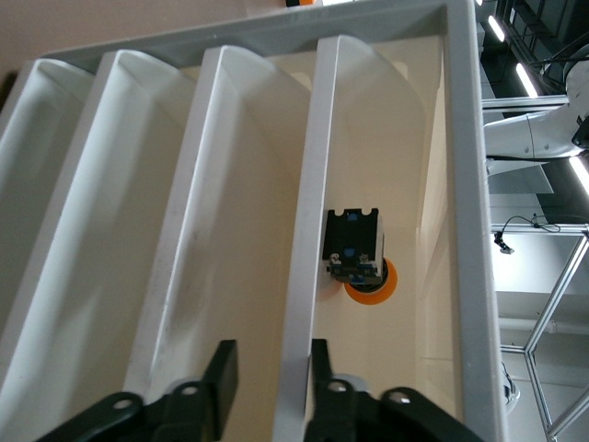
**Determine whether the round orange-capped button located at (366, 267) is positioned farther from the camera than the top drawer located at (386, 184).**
no

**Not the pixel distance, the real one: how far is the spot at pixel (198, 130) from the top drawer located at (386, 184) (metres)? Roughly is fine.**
0.20 m

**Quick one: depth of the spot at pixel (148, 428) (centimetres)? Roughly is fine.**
11 cm

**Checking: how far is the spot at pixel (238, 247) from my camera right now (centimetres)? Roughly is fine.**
23 cm

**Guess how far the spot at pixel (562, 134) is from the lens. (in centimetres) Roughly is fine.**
65 cm

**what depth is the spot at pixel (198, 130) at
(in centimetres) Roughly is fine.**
18 cm

